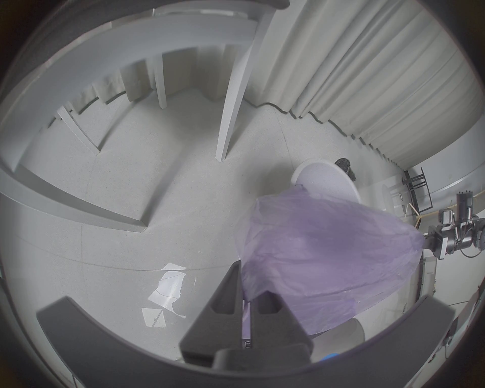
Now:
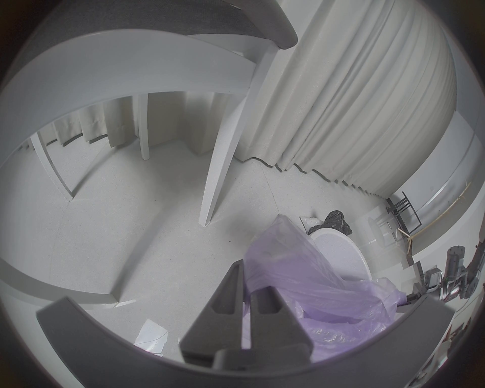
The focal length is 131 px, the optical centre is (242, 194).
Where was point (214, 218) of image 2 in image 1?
[228, 155]
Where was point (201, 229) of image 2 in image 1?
[217, 164]
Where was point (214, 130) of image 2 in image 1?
[227, 76]
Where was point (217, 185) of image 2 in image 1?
[231, 118]
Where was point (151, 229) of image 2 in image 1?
[174, 165]
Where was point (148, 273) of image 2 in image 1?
[173, 200]
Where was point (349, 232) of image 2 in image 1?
[353, 179]
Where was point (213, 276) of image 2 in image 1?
[227, 202]
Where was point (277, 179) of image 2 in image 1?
[291, 126]
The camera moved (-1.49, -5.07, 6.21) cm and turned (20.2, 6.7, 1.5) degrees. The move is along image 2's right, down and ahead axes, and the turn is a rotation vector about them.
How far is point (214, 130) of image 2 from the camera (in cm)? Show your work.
Same point in image 1: (227, 76)
Lens distortion: too large to triangulate
Depth: about 54.2 cm
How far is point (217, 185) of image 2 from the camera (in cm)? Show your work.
Same point in image 1: (231, 118)
Lens distortion: too large to triangulate
Depth: about 25.1 cm
